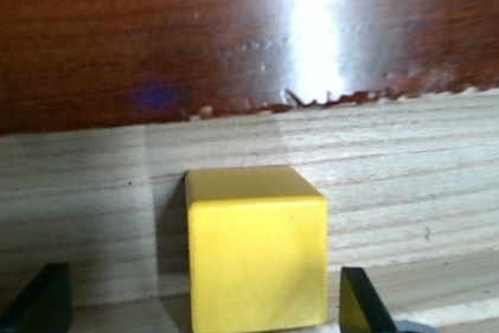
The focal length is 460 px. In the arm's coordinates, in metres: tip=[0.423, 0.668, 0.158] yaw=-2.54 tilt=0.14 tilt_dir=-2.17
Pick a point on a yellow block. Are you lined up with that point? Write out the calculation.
Yellow block: at (256, 221)
Going straight down, the gripper lands at: (209, 277)
Gap right in the image ≈ 0.016 m
Gap up in the image ≈ 0.022 m
Image right, in the arm's axes = (cos(yaw), sin(yaw)) = (cos(-2.54), sin(-2.54)) = (-0.824, -0.566)
Image up, in the arm's axes = (-sin(yaw), cos(yaw)) = (0.566, -0.824)
Move = gap right × image right + gap up × image up = 0.016 × (-0.824, -0.566) + 0.022 × (0.566, -0.824) = (-0.001, -0.027) m
New position = tip + move = (0.423, 0.668) + (-0.001, -0.027) = (0.422, 0.641) m
Length of the move = √((-0.001)² + (-0.027)²) = 0.027 m
Lined up (within 0.02 m)? 0.027 ≥ 0.02, so no
